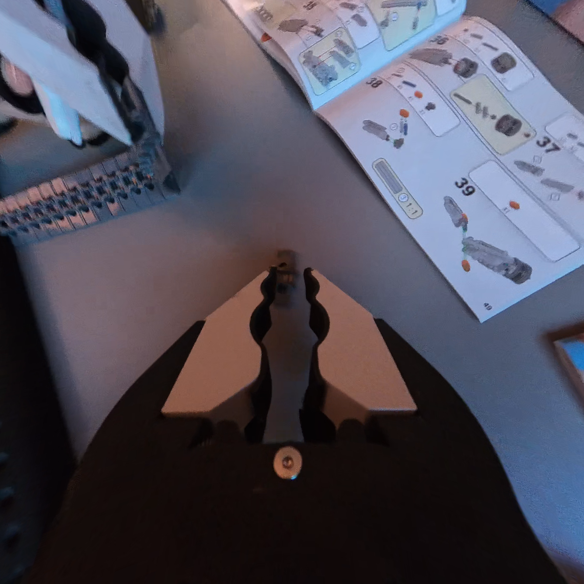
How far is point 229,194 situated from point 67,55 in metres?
0.099

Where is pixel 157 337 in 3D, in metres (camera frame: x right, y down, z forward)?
(-0.096, 0.032, 0.174)

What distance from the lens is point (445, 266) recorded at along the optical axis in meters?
0.147

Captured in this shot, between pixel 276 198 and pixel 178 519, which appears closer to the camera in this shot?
pixel 178 519

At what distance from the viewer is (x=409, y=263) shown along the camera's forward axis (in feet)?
0.500

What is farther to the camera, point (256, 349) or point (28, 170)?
point (28, 170)

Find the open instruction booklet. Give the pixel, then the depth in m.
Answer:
[442, 164], 0.158 m

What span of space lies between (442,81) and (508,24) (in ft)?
0.221

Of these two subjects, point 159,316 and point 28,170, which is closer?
point 159,316

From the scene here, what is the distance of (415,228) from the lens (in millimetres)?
155

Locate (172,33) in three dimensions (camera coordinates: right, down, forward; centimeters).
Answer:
(-11.4, -24.7, 23.4)

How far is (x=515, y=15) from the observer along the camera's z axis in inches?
6.76

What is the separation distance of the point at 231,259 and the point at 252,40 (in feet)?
0.651

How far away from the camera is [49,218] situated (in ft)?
0.669

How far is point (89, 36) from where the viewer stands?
0.129 m

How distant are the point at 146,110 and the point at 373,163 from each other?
0.133 meters

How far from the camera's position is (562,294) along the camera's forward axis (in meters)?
0.134

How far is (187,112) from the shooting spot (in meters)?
0.211
